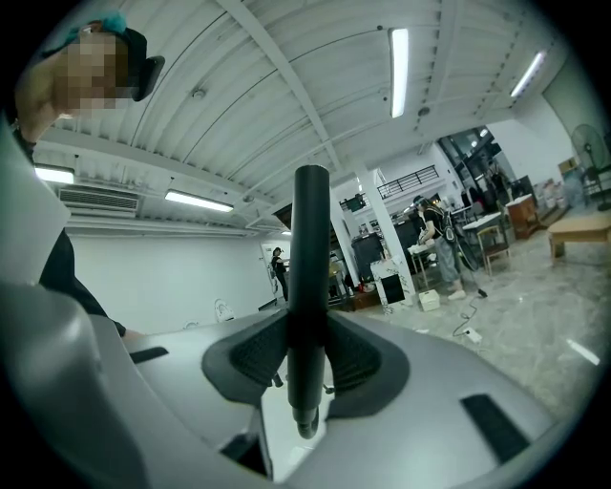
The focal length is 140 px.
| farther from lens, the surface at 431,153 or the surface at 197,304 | the surface at 431,153 |
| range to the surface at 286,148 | 2.0 m |
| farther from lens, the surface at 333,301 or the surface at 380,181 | the surface at 380,181 |
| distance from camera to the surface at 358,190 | 8.1 m |
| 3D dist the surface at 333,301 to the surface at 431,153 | 9.3 m |
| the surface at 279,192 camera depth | 3.1 m |
